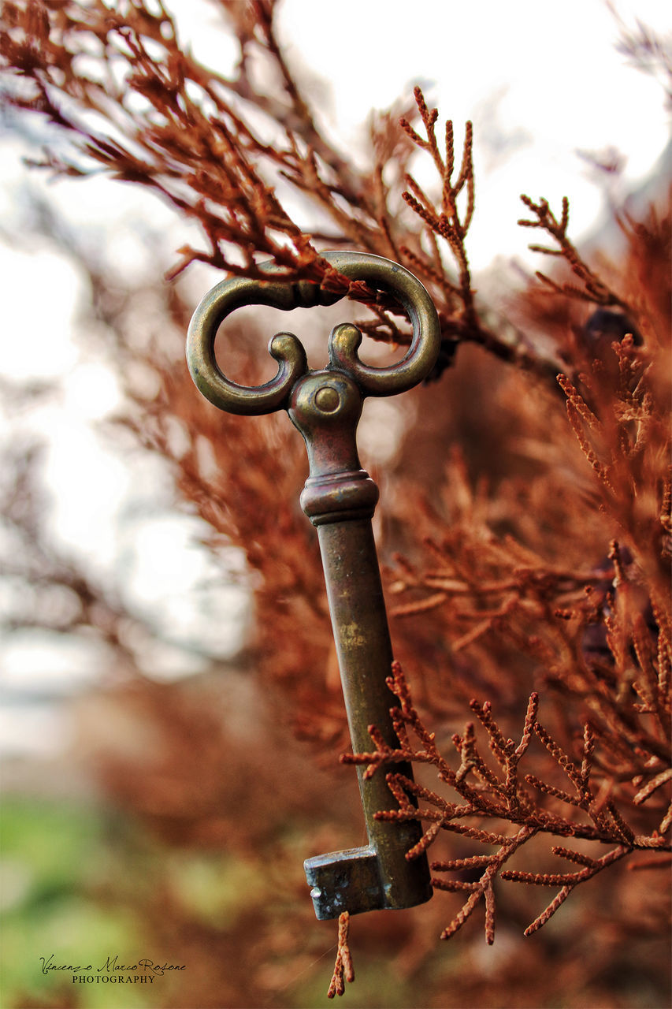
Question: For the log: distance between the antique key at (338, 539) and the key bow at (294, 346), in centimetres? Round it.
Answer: roughly 2 cm

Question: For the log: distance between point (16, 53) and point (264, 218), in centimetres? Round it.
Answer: roughly 5 cm

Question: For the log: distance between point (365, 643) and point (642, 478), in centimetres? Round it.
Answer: roughly 3 cm

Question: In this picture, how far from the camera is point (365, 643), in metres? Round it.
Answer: It's about 0.11 m away.

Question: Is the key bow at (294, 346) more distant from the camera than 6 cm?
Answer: yep

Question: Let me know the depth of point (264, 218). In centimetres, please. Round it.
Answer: Estimated at 11 cm.

